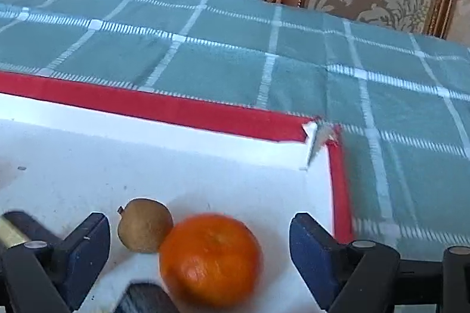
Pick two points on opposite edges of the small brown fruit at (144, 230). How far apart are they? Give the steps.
Real span ≈ 2.6 cm
Edge pixels: (142, 253), (149, 198)
Apparent span = √((149 - 142)² + (253 - 198)²) = 55 px
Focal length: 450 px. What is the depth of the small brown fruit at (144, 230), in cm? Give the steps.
Depth = focal length × real span / apparent span = 450 × 2.6 / 55 = 21.3 cm
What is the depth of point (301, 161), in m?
0.269
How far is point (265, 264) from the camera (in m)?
0.209
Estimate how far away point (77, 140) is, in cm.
27.4
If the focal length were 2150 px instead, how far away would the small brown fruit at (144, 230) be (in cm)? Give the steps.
Depth = focal length × real span / apparent span = 2150 × 2.6 / 55 = 101.6 cm
